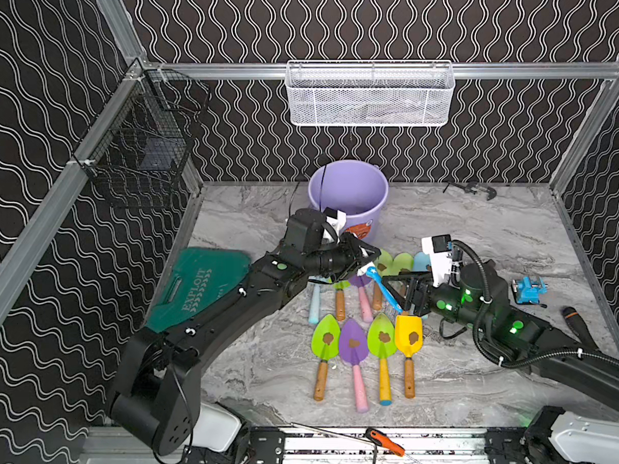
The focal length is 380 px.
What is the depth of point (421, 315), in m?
0.663
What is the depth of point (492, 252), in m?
1.071
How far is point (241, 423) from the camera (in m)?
0.660
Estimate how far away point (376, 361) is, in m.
0.874
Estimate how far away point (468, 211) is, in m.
1.167
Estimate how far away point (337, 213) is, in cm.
79.6
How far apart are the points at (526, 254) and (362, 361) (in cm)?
55.5
